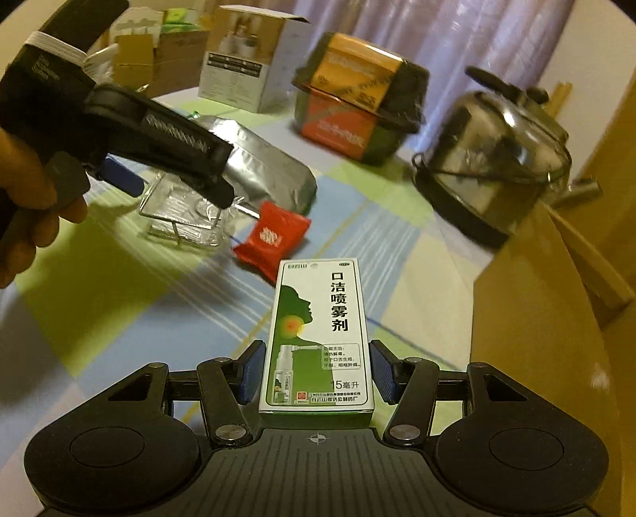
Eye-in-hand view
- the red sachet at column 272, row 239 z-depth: 23.8 centimetres.
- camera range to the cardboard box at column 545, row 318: 15.4 centimetres.
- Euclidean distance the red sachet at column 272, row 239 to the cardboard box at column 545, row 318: 21.3 centimetres.
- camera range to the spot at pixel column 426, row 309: 26.3 centimetres.
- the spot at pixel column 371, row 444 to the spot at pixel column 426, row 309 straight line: 22.7 centimetres.
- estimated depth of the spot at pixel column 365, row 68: 31.3 centimetres.
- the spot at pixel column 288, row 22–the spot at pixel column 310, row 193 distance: 30.8 centimetres.
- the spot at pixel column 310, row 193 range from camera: 30.4 centimetres.
